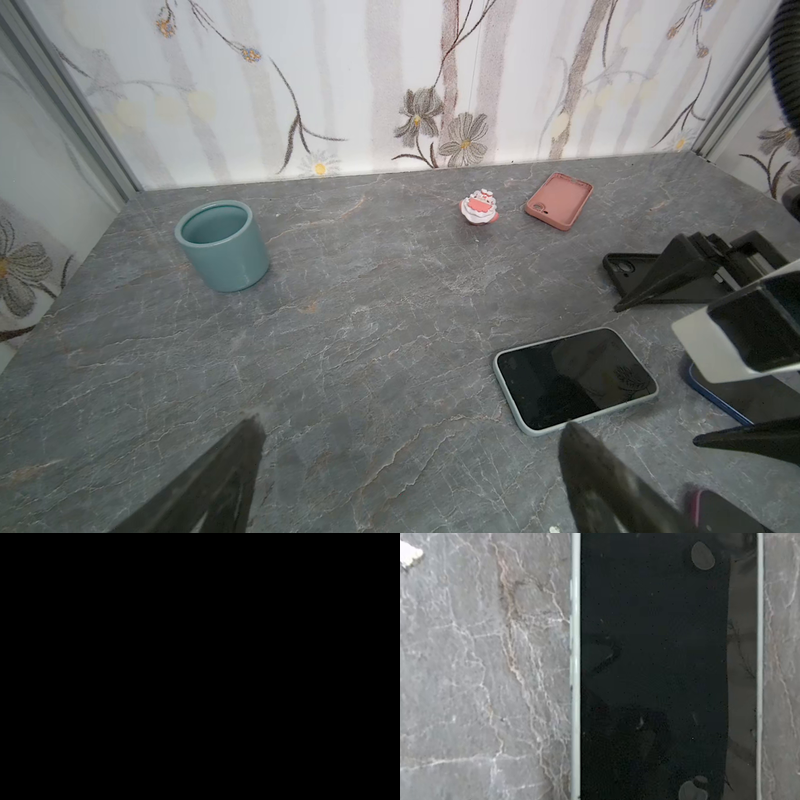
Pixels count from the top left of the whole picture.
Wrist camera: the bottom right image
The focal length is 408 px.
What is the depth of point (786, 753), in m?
0.18
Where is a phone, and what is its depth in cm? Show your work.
Pixel: (668, 701)
Endpoints: (572, 706), (762, 707)
Size in the image = √((762 − 572)² + (707 − 706)²) = 190 px
Physical size ≈ 7.6 cm
Depth = focal length × physical size ÷ size in the image = 408 × 7.6 ÷ 190 = 16.3 cm
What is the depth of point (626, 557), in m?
0.15
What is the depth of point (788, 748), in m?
0.18
